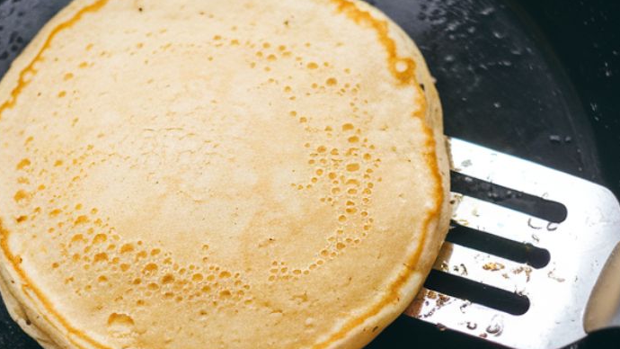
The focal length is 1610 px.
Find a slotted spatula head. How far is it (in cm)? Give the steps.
Position in the image: (519, 252)
Edges: (489, 338), (549, 168)
Apparent size = sqrt((549 - 489)^2 + (338 - 168)^2) = 180 px
Real size: about 5.5 cm
Distance = focal length * real size / apparent size = 1610 * 5.5 / 180 = 49.2 cm
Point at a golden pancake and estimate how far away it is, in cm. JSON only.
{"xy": [211, 179], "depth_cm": 48.7}
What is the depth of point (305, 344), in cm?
48.6
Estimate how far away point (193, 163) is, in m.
0.488
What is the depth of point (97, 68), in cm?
50.2
